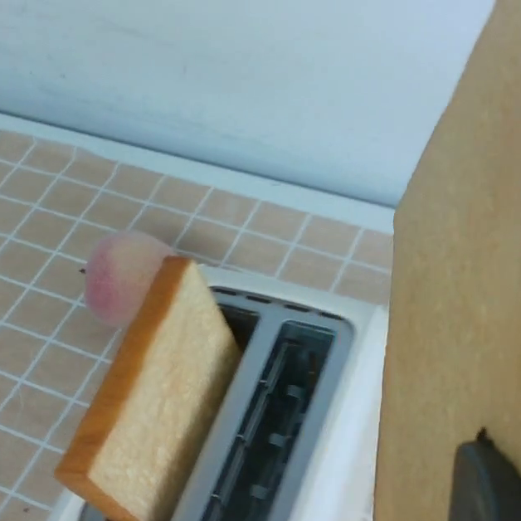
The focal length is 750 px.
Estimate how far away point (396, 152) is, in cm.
59.9
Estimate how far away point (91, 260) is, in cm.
60.1
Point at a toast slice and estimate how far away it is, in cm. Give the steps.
Position in the image: (127, 463)
Opposite edges: (103, 514), (213, 297)
Apparent span = sqrt((213 - 103)^2 + (514 - 297)^2) = 243 px
Real span: about 10.8 cm
Distance from the camera = focal length * real span / apparent span = 750 * 10.8 / 243 = 33.3 cm
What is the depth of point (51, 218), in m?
0.69
